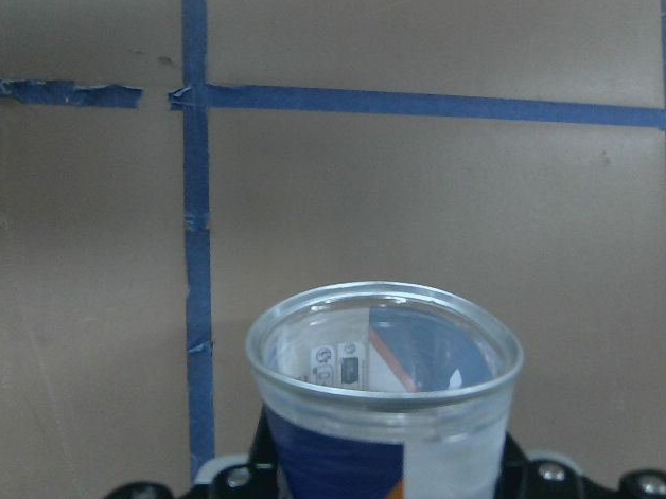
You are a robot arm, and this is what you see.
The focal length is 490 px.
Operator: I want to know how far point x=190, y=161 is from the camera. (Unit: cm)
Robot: 20.6 cm
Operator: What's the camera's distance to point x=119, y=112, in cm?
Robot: 20.1 cm
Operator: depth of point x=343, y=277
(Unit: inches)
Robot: 8.5 in
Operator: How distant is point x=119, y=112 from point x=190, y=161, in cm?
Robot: 3.4 cm
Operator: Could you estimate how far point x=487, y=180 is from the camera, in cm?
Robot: 23.0 cm
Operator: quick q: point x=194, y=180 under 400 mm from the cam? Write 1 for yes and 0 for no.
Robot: 1
